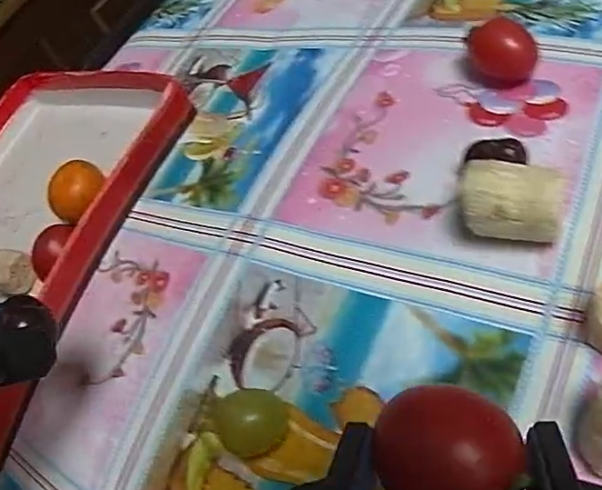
Assess if pixel column 493, row 61 is at a larger distance from the camera than the red tomato located at column 448, row 468. Yes.
Is pixel column 369, row 32 less than 0.5m out from the lens? Yes.
farther from camera: pixel column 14, row 261 than pixel column 564, row 65? Yes.
Range to pixel column 573, row 108? Around 0.225m.
Report the depth value at pixel column 414, row 225. Around 0.223m.
Quick one: depth of pixel column 260, row 341? Around 0.222m.
